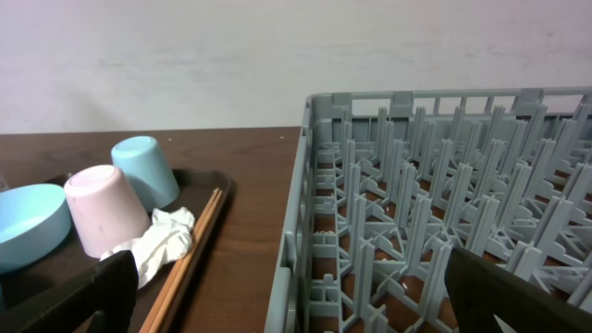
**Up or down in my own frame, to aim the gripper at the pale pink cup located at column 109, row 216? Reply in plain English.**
In the gripper's frame, the vertical direction toward the pale pink cup located at column 109, row 216 is down.

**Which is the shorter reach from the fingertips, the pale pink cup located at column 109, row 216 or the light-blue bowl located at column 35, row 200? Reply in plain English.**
Between the pale pink cup located at column 109, row 216 and the light-blue bowl located at column 35, row 200, the closer to the fingers is the pale pink cup.

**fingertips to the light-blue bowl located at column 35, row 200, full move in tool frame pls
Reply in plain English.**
The fingertips will meet the light-blue bowl located at column 35, row 200 after a gripper-frame move of 334mm left, 129mm down and 255mm forward.

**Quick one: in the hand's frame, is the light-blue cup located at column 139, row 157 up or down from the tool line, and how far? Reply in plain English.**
The gripper's vertical error to the light-blue cup located at column 139, row 157, expressed in its own frame, is 72mm down.

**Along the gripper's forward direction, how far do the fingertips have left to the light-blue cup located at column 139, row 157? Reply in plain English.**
Depth-wise, along the approach, the light-blue cup located at column 139, row 157 lies in front of the fingers by 264mm.

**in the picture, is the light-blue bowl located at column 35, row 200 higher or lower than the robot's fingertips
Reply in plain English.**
The light-blue bowl located at column 35, row 200 is higher in the picture.

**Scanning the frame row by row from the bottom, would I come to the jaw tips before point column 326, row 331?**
No.

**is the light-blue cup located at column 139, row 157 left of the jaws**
yes

